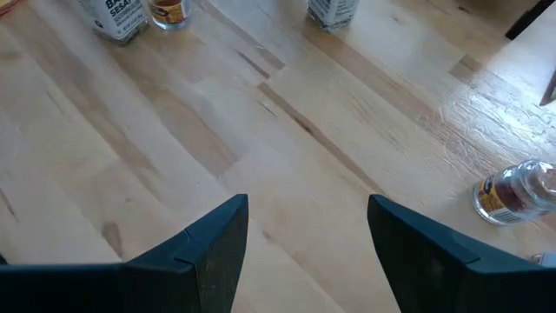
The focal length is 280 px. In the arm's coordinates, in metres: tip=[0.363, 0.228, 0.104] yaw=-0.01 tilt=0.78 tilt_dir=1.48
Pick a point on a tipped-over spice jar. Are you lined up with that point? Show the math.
Tipped-over spice jar: at (514, 196)
Spot straight below the gripper: (285, 242)
Offset right in the image ~ 0.171 m
Offset up in the image ~ 0.032 m
Image right, in the arm's axes = (cos(yaw), sin(yaw)) = (cos(-0.01), sin(-0.01)) = (1.000, -0.010)
Image up, in the arm's axes = (-sin(yaw), cos(yaw)) = (0.010, 1.000)
Move = offset right * image right + offset up * image up = 0.171 * (1.000, -0.010) + 0.032 * (0.010, 1.000) = (0.171, 0.030) m
New position = tip + move = (0.363, 0.228) + (0.171, 0.030) = (0.534, 0.258) m
Distance to move = sqrt(0.171**2 + 0.030**2) = 0.174 m
Lined up (within 0.02 m)? 0.174 >= 0.02, so no
